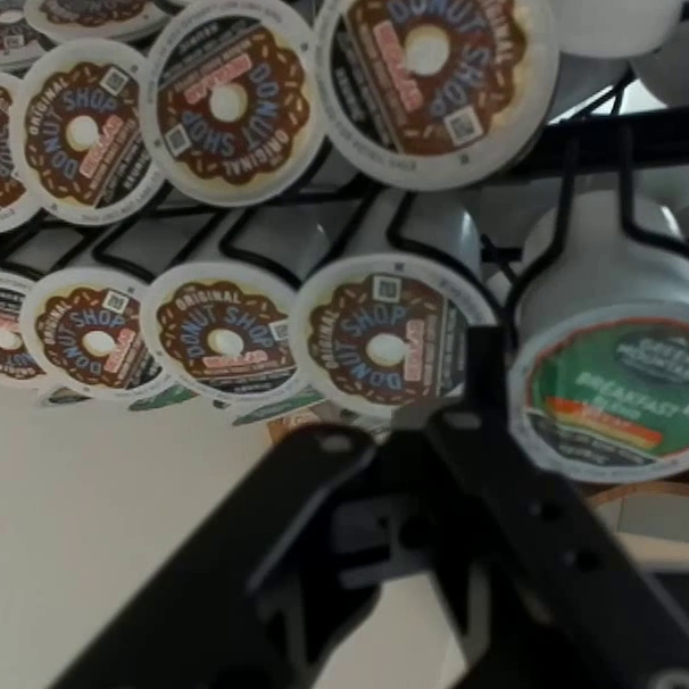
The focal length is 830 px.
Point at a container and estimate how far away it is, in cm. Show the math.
Position in the image: (436, 8)
Opposite edges: (320, 85), (553, 36)
Size in pixels = √((553 − 320)² + (85 − 36)²) = 238 px
Real size ≈ 4.7 cm
Depth = focal length × real size / size in pixels = 830 × 4.7 / 238 = 16.4 cm
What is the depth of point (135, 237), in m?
0.245
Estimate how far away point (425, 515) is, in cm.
11.8
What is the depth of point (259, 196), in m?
0.193
